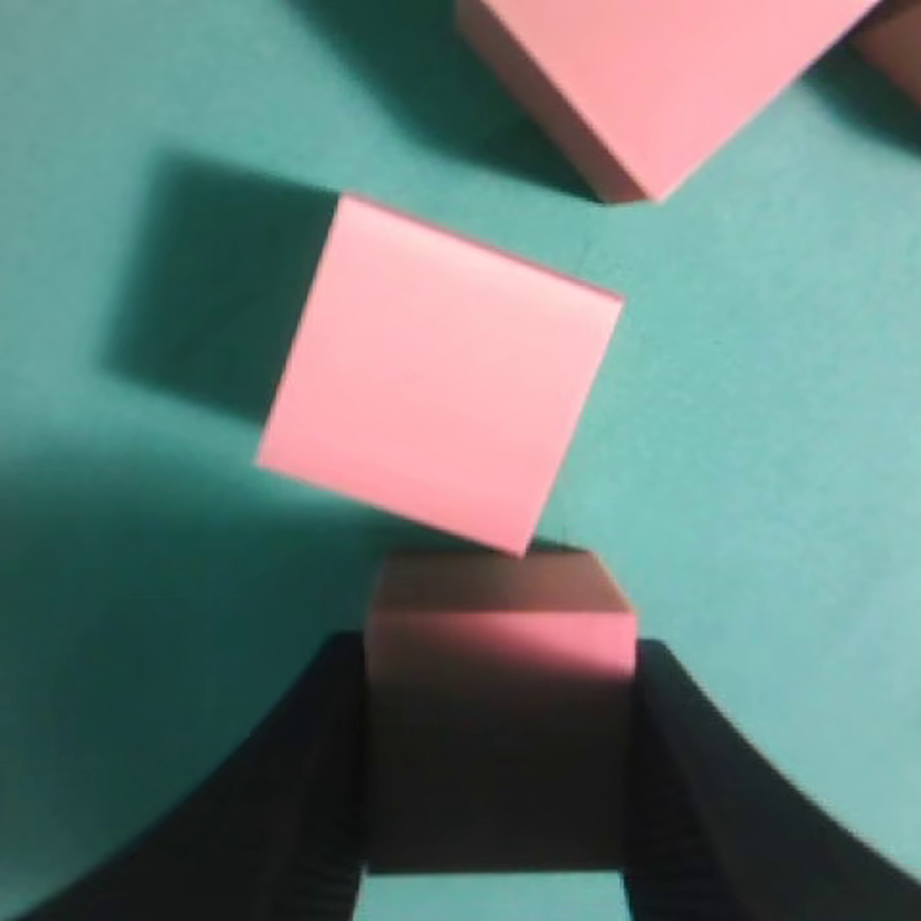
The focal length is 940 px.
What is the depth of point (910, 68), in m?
0.113
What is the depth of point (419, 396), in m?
0.098
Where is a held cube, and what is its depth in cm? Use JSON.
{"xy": [495, 710], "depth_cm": 10.3}
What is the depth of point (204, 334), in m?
0.125
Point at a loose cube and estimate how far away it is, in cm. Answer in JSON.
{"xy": [440, 371], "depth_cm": 9.7}
